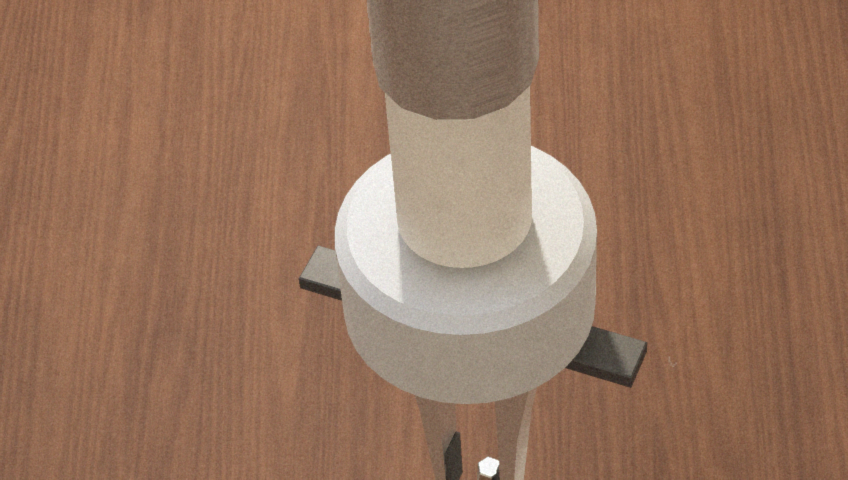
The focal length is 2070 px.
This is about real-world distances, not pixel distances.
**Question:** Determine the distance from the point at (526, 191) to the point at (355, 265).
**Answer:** About 5.6 cm.

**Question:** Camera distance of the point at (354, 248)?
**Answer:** 61.8 cm from the camera.

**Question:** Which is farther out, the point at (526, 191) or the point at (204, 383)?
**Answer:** It would be the point at (204, 383).

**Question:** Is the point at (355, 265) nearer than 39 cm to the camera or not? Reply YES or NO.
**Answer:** NO

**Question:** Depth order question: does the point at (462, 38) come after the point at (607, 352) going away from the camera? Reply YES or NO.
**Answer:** NO

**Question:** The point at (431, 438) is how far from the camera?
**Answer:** Estimated at 71.0 cm.

